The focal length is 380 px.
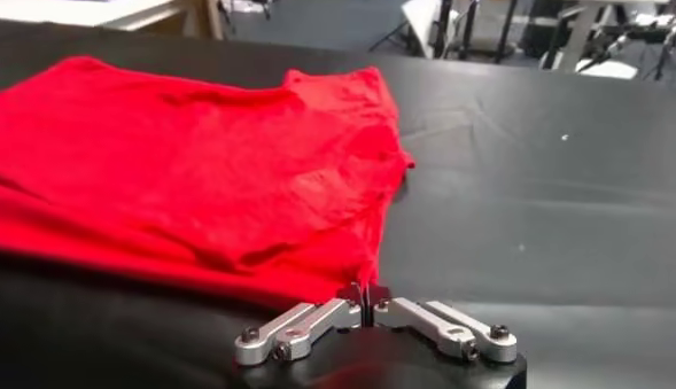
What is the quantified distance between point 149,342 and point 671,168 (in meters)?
0.511

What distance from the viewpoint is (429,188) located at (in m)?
0.356

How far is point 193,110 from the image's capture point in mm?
447

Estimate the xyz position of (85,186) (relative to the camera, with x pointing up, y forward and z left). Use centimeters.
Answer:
(0.7, 32.3, 21.5)

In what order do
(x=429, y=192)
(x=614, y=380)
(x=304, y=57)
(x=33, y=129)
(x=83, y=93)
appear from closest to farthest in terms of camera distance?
1. (x=614, y=380)
2. (x=429, y=192)
3. (x=33, y=129)
4. (x=83, y=93)
5. (x=304, y=57)

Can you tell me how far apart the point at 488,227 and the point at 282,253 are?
0.560 feet

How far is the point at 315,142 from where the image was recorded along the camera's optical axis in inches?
15.42

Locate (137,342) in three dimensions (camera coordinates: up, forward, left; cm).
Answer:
(-8.9, 22.6, 12.1)

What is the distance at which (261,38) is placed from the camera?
3.584 meters

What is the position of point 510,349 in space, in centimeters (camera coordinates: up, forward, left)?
(-6.0, 14.3, -6.7)

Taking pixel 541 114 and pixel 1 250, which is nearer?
pixel 1 250

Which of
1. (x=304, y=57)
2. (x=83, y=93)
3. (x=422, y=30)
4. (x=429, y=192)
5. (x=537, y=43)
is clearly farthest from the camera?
(x=537, y=43)

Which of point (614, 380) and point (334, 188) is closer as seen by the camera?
point (614, 380)

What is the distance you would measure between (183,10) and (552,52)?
6.178ft

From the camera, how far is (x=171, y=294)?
0.253 m

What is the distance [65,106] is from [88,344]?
1.118 ft

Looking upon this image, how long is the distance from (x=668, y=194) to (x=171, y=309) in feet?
1.465

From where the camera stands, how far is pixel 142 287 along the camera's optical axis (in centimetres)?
25.7

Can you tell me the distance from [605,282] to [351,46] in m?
3.468

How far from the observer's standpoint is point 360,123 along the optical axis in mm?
424

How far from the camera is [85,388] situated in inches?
8.04

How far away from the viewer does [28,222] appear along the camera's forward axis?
11.06 inches
